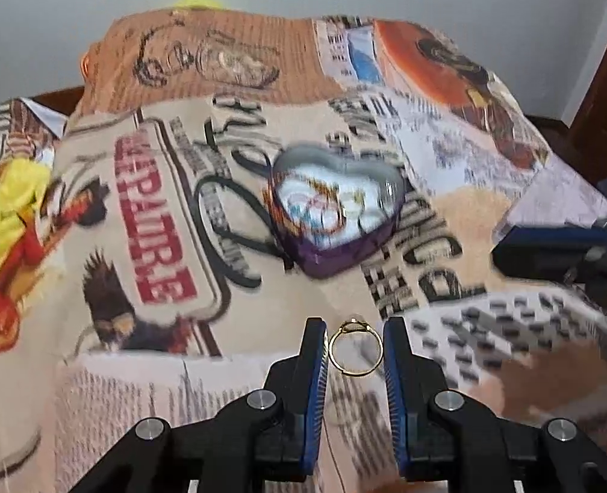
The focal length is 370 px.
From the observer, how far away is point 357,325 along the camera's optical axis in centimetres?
21.8

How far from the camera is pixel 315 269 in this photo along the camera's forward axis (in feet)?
0.820

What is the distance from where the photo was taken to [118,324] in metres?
0.204

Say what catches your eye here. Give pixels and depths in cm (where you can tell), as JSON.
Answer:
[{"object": "thin gold ring", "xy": [355, 347]}, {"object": "printed bedspread", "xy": [158, 391], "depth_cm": 17.7}, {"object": "purple heart-shaped tin", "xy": [336, 220], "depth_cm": 25.8}]

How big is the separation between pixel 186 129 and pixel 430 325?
0.316 metres

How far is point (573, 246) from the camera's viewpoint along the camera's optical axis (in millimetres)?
129

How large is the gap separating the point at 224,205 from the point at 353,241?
4.23 inches

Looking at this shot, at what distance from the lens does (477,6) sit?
1241 millimetres

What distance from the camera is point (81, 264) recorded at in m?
0.235

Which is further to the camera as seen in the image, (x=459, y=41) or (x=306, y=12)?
(x=459, y=41)

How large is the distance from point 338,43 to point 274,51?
6.06 inches

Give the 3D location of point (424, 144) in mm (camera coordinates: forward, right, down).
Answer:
(360, 124, -106)

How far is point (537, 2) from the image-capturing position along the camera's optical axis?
121.2cm

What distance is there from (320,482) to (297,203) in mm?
185

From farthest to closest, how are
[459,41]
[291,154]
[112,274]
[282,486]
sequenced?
[459,41] → [291,154] → [112,274] → [282,486]

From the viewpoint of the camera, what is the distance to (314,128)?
0.365 meters

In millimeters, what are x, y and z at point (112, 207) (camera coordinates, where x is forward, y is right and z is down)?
(259, -149, -28)

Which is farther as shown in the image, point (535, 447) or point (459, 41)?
point (459, 41)
